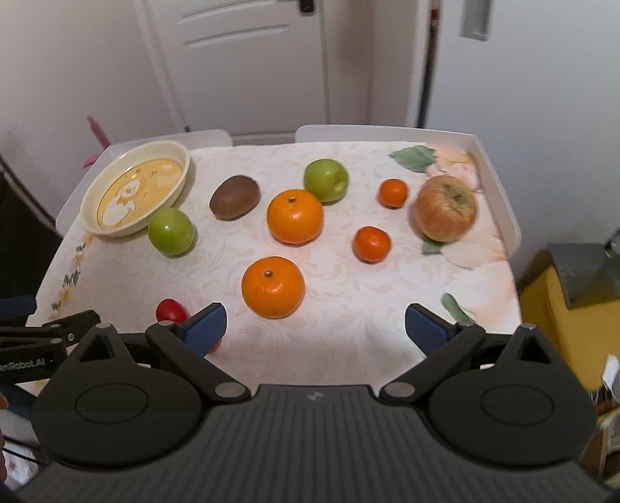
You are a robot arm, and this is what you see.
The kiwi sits 328mm from the camera.
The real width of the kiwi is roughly 63mm.
